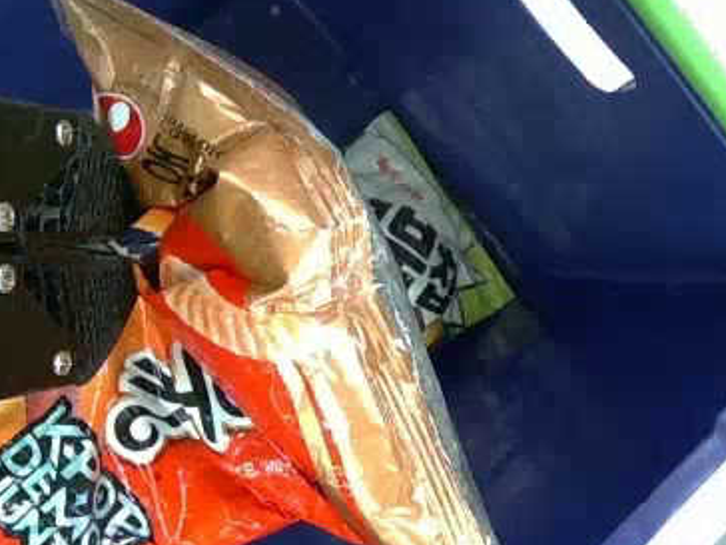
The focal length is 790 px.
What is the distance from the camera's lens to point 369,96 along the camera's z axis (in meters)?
0.385

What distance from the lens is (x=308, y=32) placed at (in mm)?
380

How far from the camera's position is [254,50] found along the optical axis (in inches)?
14.79

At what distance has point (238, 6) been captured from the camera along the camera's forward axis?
37.7cm

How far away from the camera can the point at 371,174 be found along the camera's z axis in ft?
1.217

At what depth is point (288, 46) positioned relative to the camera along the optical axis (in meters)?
0.379

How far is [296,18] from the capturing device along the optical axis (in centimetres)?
38.0
